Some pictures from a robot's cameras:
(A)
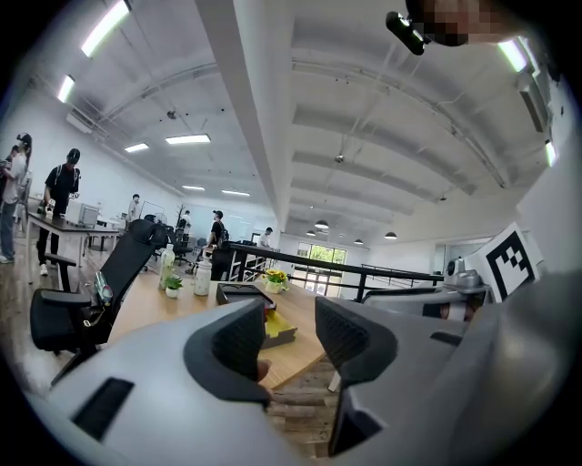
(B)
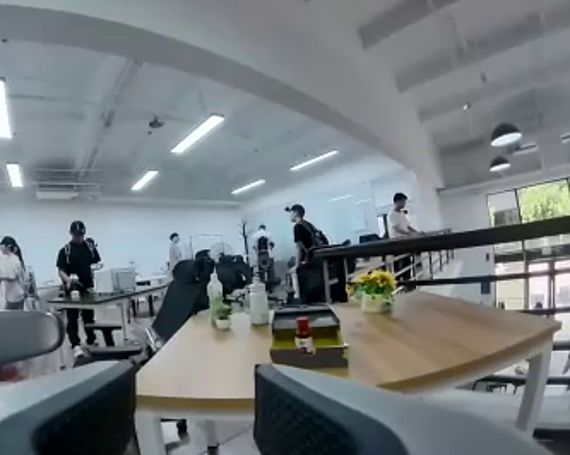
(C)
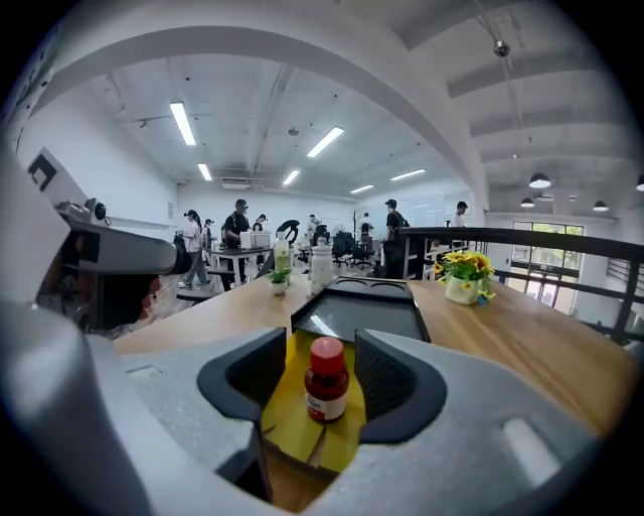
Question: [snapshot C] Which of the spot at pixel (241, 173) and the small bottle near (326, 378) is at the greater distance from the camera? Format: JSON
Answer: {"result": "spot at pixel (241, 173)"}

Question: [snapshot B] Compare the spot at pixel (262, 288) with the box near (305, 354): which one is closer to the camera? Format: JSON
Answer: {"result": "box near (305, 354)"}

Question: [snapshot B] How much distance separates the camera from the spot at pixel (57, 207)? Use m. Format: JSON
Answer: {"result_m": 4.28}

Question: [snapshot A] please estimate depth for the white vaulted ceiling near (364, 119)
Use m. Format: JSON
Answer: {"result_m": 1.96}

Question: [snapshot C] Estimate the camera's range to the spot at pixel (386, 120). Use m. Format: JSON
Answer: {"result_m": 2.58}

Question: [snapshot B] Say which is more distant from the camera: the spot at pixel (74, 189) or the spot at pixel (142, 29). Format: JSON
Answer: {"result": "spot at pixel (74, 189)"}

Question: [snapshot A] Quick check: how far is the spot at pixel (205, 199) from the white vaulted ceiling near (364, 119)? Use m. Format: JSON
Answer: {"result_m": 6.05}

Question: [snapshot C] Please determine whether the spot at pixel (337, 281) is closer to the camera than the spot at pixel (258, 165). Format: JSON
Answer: {"result": true}

